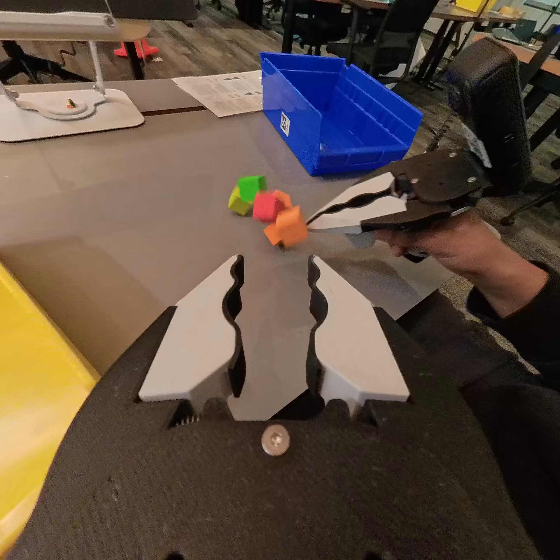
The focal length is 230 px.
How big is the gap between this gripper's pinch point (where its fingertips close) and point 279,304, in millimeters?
136

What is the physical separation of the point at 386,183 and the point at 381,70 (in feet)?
7.689

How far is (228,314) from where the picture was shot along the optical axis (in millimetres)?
90

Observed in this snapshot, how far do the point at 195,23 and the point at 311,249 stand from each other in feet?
15.380

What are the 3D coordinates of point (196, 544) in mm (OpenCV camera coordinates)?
(-13, 42, 38)

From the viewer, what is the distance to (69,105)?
0.422 meters

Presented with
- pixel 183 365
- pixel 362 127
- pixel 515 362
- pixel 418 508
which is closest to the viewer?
pixel 418 508

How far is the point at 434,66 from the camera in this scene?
3.118m

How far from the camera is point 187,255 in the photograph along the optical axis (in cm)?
30.1

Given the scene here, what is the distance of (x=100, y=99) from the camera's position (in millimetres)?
465

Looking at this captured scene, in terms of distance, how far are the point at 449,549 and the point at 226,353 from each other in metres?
0.060

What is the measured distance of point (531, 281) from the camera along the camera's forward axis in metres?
0.230

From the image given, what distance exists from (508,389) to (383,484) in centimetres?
34.9

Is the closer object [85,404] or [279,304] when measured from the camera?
[85,404]

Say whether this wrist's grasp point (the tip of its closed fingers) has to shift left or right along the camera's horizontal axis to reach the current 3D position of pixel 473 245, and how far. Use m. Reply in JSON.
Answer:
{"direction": "right", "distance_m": 0.188}

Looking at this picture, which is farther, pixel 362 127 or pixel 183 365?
pixel 362 127

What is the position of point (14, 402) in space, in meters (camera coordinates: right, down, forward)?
(-0.217, 0.100, 0.192)

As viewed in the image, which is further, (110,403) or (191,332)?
(191,332)

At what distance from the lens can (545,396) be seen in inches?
9.75

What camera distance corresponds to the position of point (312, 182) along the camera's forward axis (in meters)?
0.431

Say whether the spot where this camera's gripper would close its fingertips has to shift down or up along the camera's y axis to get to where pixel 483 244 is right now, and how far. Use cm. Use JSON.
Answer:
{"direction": "up", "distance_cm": 2.0}

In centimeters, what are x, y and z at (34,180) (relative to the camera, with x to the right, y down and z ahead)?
(-34.7, -14.1, 33.3)

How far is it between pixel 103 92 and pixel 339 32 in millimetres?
2648

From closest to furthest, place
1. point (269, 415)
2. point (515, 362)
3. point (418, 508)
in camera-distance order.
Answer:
point (418, 508) → point (269, 415) → point (515, 362)

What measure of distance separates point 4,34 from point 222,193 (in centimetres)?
31.0

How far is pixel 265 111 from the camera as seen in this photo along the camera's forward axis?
21.47 inches

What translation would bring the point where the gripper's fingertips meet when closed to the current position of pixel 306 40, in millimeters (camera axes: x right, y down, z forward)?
(250, -2204, 2023)
